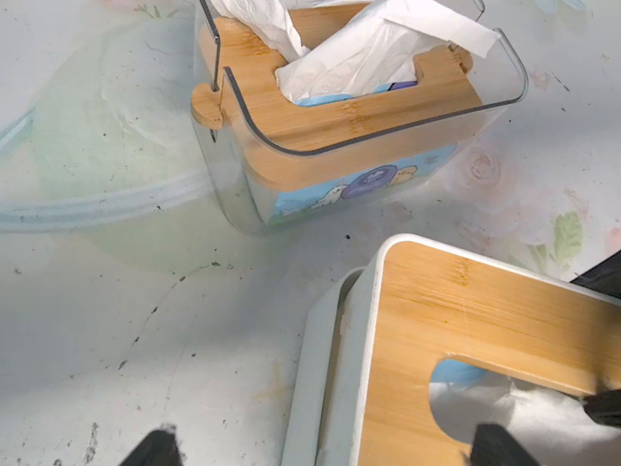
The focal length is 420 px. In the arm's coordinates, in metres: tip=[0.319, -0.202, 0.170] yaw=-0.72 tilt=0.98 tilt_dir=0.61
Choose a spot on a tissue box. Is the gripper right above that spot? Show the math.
Tissue box: at (270, 171)
Spot straight below the gripper: (228, 430)
Offset right in the image ~ -0.001 m
Offset up in the image ~ 0.110 m
Image right, in the arm's axes = (cos(yaw), sin(yaw)) = (cos(-0.72), sin(-0.72)) = (0.752, -0.659)
Image up, in the arm's axes = (-sin(yaw), cos(yaw)) = (0.659, 0.752)
Move = offset right * image right + offset up * image up = -0.001 * (0.752, -0.659) + 0.110 * (0.659, 0.752) = (0.072, 0.083) m
Goal = tip + move = (0.319, -0.202) + (0.072, 0.083) = (0.391, -0.119) m
Length of the move = sqrt(0.072**2 + 0.083**2) = 0.110 m
Lined up (within 0.02 m)? 0.110 >= 0.02, so no
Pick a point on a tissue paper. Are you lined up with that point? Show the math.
Tissue paper: at (362, 59)
Spot straight below the gripper: (228, 430)
Offset right in the image ~ 0.041 m
Offset up in the image ~ 0.169 m
Image right, in the arm's axes = (cos(yaw), sin(yaw)) = (cos(-0.72), sin(-0.72)) = (0.752, -0.659)
Image up, in the arm's axes = (-sin(yaw), cos(yaw)) = (0.659, 0.752)
Move = offset right * image right + offset up * image up = 0.041 * (0.752, -0.659) + 0.169 * (0.659, 0.752) = (0.142, 0.100) m
Goal = tip + move = (0.319, -0.202) + (0.142, 0.100) = (0.461, -0.102) m
Length of the move = sqrt(0.142**2 + 0.100**2) = 0.174 m
Lined up (within 0.02 m)? 0.174 >= 0.02, so no
